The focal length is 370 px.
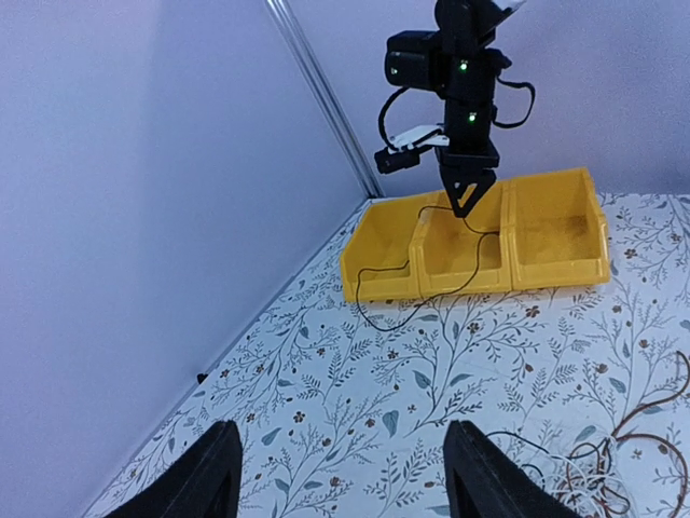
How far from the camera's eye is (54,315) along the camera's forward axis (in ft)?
1.409

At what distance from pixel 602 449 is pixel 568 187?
35.7cm

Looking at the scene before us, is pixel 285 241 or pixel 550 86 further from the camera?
pixel 285 241

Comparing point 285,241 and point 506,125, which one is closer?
point 506,125

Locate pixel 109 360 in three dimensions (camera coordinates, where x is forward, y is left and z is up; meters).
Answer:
(0.491, 0.370, -0.170)

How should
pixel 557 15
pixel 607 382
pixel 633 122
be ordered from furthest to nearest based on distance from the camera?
pixel 633 122 > pixel 557 15 > pixel 607 382

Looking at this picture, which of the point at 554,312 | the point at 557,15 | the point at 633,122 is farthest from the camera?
the point at 633,122

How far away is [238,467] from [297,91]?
756 mm

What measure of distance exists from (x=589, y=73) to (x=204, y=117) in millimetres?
643

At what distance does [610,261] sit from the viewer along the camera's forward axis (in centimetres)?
38.4

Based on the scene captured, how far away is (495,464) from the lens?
0.066m

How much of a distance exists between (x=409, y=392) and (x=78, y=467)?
21.92 inches

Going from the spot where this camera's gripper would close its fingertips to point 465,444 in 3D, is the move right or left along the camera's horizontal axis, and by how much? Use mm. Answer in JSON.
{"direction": "right", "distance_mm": 30}

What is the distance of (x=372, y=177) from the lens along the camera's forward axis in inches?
34.10

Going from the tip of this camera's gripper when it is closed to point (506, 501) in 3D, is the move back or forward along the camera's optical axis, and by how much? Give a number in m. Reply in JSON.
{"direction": "back", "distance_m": 0.039}

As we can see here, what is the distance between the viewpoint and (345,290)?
1.752 ft

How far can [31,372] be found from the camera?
0.398m

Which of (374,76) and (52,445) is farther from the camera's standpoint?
(374,76)

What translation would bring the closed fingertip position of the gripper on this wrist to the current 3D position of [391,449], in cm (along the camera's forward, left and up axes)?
(24.9, -5.2, -15.0)

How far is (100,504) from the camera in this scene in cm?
41.4

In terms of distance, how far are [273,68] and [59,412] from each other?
74.2cm

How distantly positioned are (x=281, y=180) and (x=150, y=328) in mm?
375

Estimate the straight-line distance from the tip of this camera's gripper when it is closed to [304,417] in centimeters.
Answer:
37.0

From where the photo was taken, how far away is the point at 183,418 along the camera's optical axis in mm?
515

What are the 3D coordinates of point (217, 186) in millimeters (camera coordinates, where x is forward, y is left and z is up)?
(617, 219, 120)

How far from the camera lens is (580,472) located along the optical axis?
23.1 cm

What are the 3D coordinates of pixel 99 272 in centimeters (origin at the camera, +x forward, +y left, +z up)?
(48.1, 37.0, -2.8)
